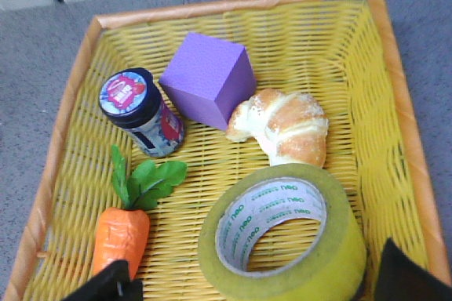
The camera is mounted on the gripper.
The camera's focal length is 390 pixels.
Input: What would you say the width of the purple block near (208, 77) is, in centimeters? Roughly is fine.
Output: 7 cm
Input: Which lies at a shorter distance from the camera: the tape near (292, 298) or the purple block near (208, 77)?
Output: the tape
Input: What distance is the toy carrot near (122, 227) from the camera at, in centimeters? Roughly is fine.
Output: 31 cm
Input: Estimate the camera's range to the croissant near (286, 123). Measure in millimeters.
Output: 322 mm
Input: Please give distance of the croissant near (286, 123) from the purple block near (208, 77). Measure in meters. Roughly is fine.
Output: 0.08 m
